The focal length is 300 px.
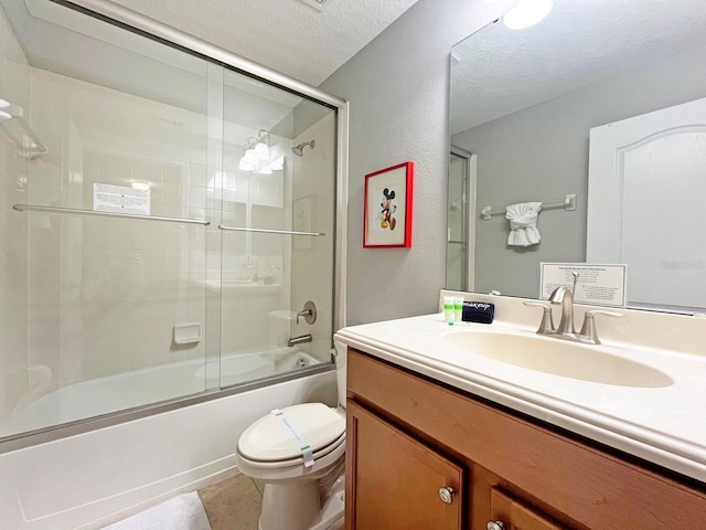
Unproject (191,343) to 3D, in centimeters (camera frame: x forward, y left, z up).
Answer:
(196, 107, -52)

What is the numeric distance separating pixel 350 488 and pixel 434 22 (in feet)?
5.96

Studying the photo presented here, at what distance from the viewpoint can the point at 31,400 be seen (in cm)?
139

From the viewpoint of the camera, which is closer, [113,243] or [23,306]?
[23,306]

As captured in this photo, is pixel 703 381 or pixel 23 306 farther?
pixel 23 306

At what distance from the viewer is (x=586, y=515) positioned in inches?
16.5

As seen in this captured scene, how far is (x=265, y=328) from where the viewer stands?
7.12 ft

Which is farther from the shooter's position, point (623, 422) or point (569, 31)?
point (569, 31)

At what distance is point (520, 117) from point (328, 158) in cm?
117

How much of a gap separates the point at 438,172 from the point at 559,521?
116 centimetres

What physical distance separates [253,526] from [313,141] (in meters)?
2.09

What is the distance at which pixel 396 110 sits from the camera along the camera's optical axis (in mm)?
1463

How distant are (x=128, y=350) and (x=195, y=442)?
817mm

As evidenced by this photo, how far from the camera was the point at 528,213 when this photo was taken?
1.04 m

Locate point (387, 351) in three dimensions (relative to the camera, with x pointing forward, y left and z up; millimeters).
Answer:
(741, -87, -217)

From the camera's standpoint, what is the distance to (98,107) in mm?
1681

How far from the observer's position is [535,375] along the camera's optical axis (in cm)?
56

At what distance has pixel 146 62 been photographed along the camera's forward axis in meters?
1.73

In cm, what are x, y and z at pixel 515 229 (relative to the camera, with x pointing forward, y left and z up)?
(108, -59, 13)

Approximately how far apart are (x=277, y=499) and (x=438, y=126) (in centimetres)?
163

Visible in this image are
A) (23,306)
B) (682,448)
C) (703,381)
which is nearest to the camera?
(682,448)

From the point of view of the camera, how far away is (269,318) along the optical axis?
86.2 inches

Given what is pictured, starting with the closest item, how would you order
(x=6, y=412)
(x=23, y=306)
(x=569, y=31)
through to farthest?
(x=569, y=31) → (x=6, y=412) → (x=23, y=306)
